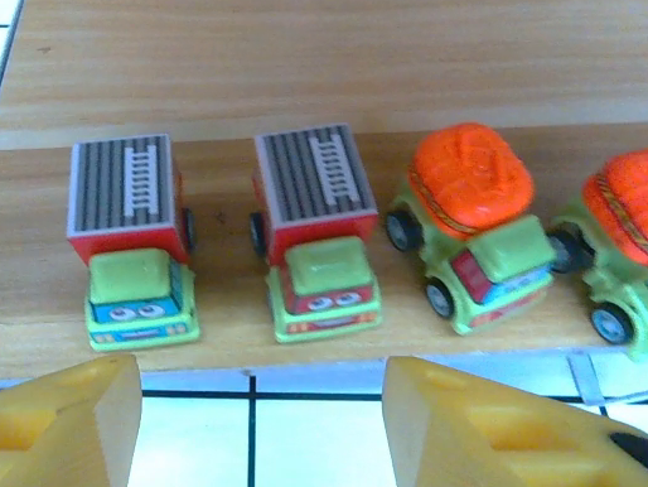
Let me know whether the blocky toy located at (464, 196) exceeds 1 cm in width.
Answer:
Yes
What is the true length of the blocky toy located at (464, 196), not its size in pixels? A rough figure will do.
Answer:
5 cm
What is the distance between the camera and the blocky toy located at (464, 196)? A rough figure will do.
Answer:
12 cm
